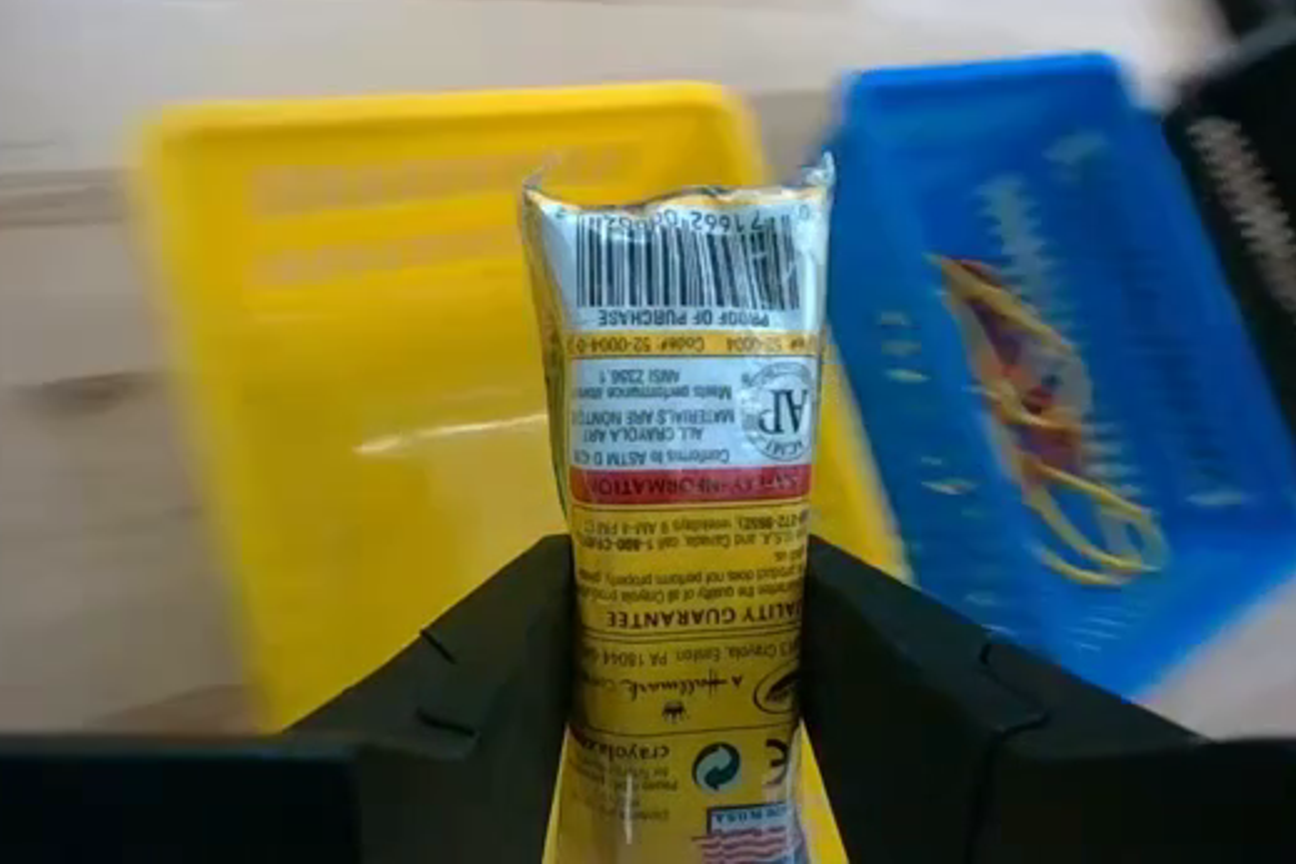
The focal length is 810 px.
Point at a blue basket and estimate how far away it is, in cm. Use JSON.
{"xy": [1005, 161], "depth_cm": 25.2}
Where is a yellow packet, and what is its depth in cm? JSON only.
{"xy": [677, 278], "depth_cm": 8.6}
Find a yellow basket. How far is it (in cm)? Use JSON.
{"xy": [333, 206], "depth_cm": 14.4}
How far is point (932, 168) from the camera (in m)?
0.241
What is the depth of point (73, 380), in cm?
15.5
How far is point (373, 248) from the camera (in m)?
0.159
